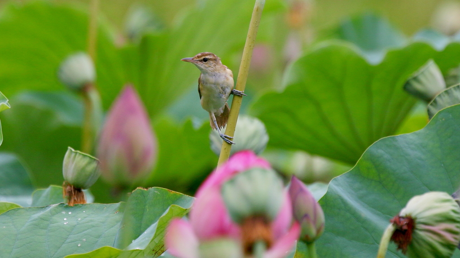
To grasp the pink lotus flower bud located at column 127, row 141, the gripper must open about 74 millimeters.
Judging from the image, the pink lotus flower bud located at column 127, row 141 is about 133 millimeters long.
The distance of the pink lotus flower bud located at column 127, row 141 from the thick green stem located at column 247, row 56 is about 207 millimeters.
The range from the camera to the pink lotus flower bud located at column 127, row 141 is 1119 millimeters.
